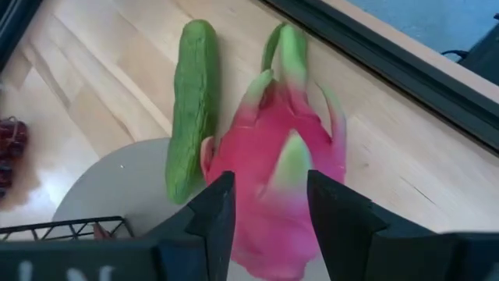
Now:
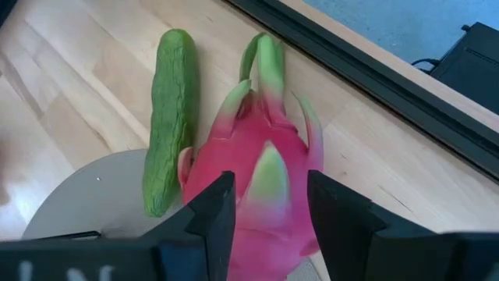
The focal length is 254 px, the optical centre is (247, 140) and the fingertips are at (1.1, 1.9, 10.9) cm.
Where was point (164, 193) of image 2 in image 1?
[186, 180]
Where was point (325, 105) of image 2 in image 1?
[348, 95]
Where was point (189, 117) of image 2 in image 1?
[210, 107]
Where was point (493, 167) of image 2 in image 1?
out of view
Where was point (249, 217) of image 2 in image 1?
[271, 204]
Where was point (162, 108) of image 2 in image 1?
[184, 98]
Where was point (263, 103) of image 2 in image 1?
[286, 93]
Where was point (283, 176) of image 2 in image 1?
[307, 163]
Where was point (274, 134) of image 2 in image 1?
[298, 123]
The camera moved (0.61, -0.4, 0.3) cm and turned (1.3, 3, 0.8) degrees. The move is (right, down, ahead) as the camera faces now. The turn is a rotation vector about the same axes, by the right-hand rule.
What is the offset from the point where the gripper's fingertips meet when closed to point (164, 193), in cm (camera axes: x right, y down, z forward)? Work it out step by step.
Same point in image 1: (186, 180)
Lens distortion: small
Without the rotation = (186, 180) rotated by (-1.3, -3, -0.8) degrees = (172, 187)
Disparity in x = 172 − 164 = 8 px, too small to triangulate
Depth ≈ 20.7 cm
Right of the camera = (x − centre x) × depth ÷ focal length = (164 − 247) × 20.7 ÷ 254 = -6.8 cm
Down from the camera = (y − centre y) × depth ÷ focal length = (193 − 140) × 20.7 ÷ 254 = 4.3 cm
Offset = (right, down, depth) − fingertips = (-6.8, 4.3, 20.7) − (1.1, 1.9, 10.9) = (-7.9, 2.4, 9.8) cm
If I closed now, would that point be between the fingertips? no
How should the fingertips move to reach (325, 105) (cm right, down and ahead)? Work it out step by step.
Same point in image 1: (348, 95)
Lens distortion: small
Without the rotation = (348, 95) rotated by (-1.3, -3, -0.8) degrees = (332, 100)
Disparity in x = 332 − 325 = 7 px, too small to triangulate
Depth ≈ 19.9 cm
Right of the camera = (x − centre x) × depth ÷ focal length = (325 − 247) × 19.9 ÷ 254 = 6.1 cm
Down from the camera = (y − centre y) × depth ÷ focal length = (105 − 140) × 19.9 ÷ 254 = -2.7 cm
Offset = (right, down, depth) − fingertips = (6.1, -2.7, 19.9) − (1.1, 1.9, 10.9) = (5.0, -4.6, 9.0) cm
If I closed now, would that point be between the fingertips? no
